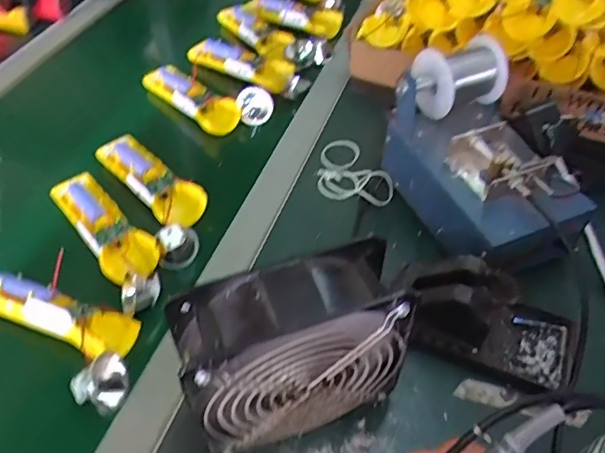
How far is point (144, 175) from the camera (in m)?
0.563
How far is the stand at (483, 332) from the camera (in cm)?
43.4
